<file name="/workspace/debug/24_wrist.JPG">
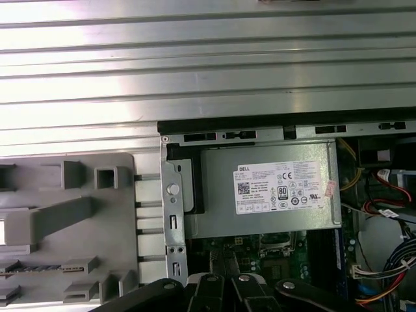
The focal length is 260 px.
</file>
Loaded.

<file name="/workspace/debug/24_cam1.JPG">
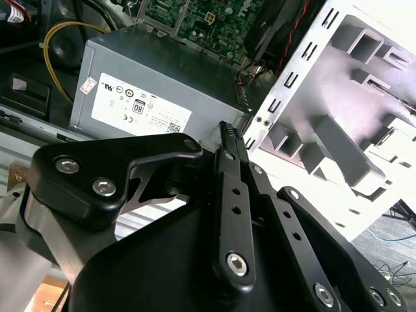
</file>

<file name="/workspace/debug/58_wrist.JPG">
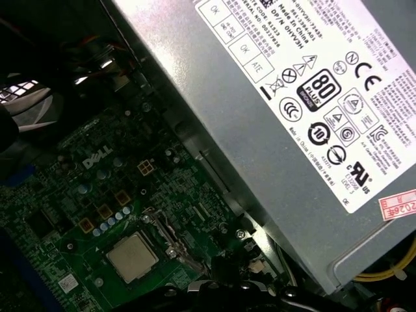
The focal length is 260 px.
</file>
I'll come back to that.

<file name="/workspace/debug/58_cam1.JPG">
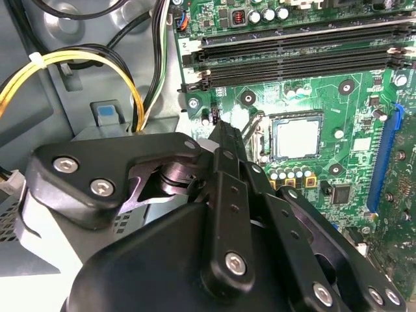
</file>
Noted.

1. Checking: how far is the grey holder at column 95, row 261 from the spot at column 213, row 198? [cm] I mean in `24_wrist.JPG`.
I'd say 24.8 centimetres.
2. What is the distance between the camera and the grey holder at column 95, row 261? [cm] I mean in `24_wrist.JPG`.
I'd estimate 36.7 centimetres.
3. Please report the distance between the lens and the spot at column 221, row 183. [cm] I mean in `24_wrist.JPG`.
It's about 22.4 centimetres away.
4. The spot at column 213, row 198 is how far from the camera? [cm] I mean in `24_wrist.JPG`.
That's 22.3 centimetres.
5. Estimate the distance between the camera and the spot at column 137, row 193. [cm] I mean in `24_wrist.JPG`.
It's 37.9 centimetres away.
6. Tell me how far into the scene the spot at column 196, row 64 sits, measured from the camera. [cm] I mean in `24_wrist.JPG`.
The spot at column 196, row 64 sits about 38.8 centimetres away.
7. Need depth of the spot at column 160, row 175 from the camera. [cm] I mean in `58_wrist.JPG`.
Depth: 21.6 centimetres.
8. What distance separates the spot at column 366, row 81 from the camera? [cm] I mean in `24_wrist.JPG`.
Roughly 39.3 centimetres.
